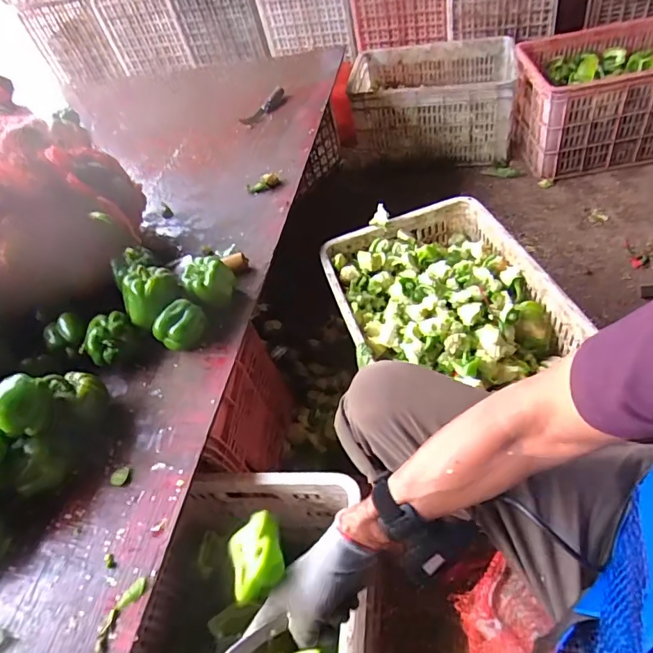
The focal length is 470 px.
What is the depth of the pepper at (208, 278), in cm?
79.3
